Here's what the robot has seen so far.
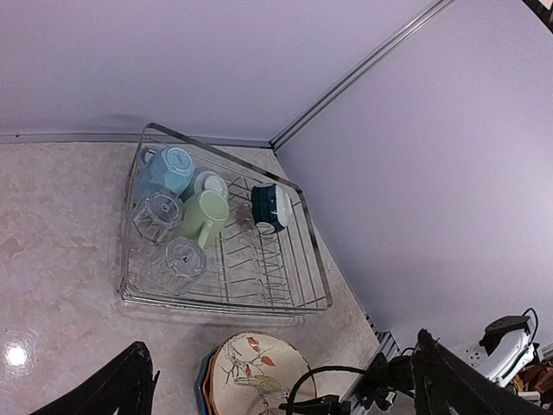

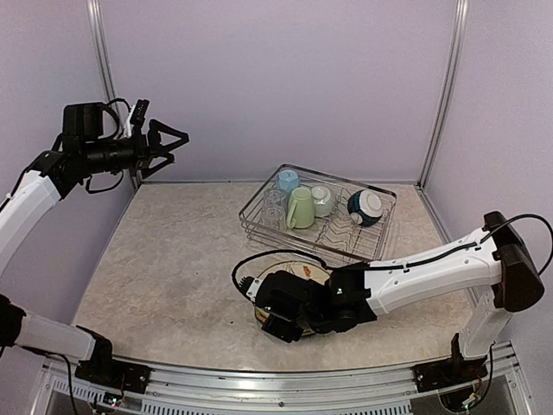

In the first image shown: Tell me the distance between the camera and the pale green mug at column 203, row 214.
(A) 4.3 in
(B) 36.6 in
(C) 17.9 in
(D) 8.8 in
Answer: (C) 17.9 in
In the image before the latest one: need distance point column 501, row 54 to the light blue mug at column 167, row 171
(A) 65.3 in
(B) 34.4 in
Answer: (B) 34.4 in
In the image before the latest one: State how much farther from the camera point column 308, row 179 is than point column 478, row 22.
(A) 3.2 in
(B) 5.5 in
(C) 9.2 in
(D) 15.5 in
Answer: (D) 15.5 in
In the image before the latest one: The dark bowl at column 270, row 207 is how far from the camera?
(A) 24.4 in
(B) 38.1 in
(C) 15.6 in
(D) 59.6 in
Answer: (A) 24.4 in
